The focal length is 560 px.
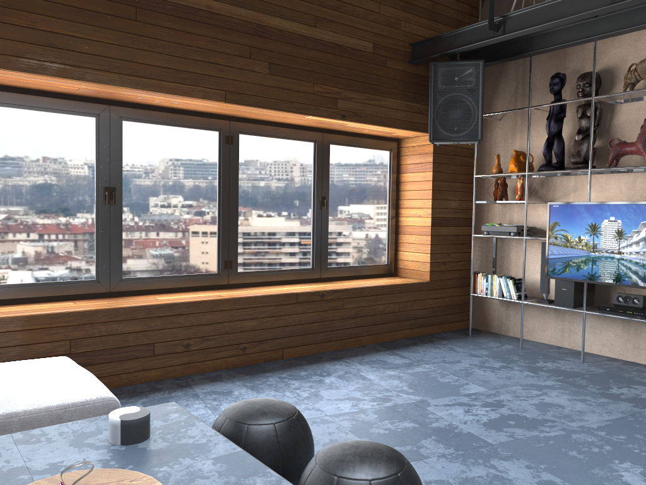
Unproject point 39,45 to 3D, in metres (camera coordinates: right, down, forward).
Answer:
(-1.68, -1.16, 3.31)

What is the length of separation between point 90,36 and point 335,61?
1.95 meters

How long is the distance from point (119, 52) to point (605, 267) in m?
3.81

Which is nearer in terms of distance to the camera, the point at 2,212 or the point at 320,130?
the point at 2,212

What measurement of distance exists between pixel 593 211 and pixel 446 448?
2.49 meters

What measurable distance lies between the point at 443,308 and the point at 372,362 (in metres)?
1.48

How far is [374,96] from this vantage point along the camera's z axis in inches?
194

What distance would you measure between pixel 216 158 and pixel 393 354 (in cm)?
219

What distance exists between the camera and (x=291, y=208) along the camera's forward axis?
502cm

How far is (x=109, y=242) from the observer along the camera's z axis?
4.06 metres

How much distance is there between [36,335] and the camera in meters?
3.38

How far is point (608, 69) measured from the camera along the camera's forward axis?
15.5 feet

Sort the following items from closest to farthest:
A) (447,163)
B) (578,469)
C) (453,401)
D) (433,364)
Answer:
(578,469) → (453,401) → (433,364) → (447,163)

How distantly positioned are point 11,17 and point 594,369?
4650 millimetres

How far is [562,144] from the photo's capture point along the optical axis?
485 cm

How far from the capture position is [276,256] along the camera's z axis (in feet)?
16.2

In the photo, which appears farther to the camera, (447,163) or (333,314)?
(447,163)

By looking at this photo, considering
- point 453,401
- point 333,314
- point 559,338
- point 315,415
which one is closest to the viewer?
point 315,415

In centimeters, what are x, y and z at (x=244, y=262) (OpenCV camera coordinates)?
(-67, 18, 476)

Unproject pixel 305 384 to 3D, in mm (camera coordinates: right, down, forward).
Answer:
(-118, 979, 3818)

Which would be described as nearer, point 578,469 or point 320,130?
point 578,469

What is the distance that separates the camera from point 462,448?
2812 mm

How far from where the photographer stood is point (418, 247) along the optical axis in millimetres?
5583
